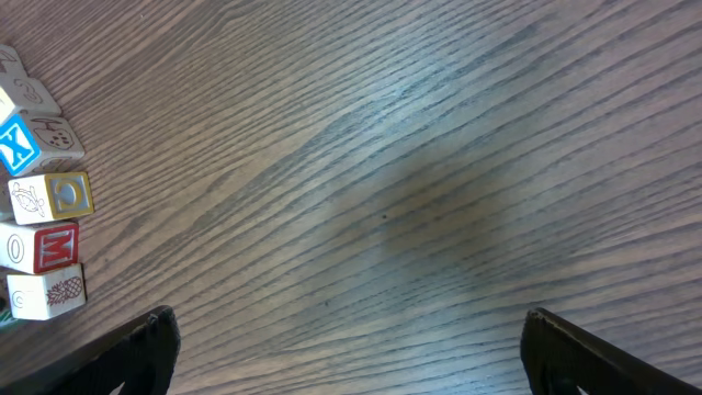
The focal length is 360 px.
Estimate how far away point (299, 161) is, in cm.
21.4
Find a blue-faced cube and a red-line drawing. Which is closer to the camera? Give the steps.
Blue-faced cube: pixel (40, 143), depth: about 22.0 cm
Red-line drawing: pixel (67, 290), depth: about 24.7 cm
Comparison: 22.0 < 24.7
Closer to the camera: blue-faced cube
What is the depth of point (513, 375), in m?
0.201
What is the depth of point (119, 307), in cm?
25.6
